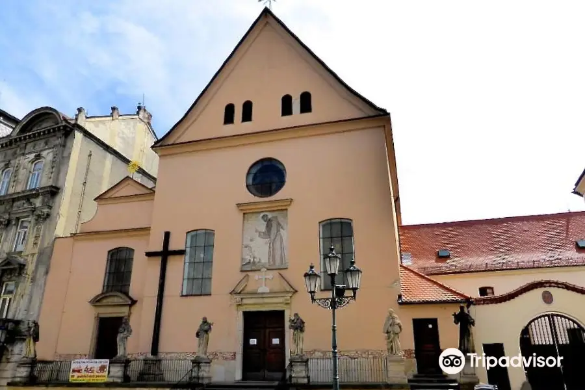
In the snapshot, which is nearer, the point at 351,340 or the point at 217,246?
the point at 351,340

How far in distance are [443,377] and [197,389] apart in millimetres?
6847

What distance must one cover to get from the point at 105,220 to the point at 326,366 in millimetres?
10717

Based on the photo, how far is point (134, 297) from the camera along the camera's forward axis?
15.9 metres

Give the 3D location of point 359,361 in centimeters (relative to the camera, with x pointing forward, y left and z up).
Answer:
(1273, -195, -485)

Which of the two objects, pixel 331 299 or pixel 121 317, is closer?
pixel 331 299

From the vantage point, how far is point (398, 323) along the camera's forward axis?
38.0 ft

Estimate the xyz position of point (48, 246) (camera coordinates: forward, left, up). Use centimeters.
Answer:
(1906, 1068, -223)

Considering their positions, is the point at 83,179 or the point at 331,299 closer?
the point at 331,299

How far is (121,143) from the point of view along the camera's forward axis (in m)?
24.8

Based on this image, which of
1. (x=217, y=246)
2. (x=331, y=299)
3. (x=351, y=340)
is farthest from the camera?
(x=217, y=246)

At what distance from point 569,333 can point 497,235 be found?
945 centimetres

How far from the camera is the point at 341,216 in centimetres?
1466

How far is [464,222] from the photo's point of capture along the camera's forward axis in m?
24.0

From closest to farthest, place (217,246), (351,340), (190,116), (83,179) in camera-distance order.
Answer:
(351,340) → (217,246) → (190,116) → (83,179)

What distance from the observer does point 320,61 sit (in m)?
17.1

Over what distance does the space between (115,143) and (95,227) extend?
8155 millimetres

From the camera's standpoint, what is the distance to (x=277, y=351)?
542 inches

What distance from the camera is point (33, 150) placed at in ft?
72.9

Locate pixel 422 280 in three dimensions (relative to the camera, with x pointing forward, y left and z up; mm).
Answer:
(14250, -4263, -2796)

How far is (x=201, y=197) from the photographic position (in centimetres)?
1641

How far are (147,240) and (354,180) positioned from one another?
27.0ft

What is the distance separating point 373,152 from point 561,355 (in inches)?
344
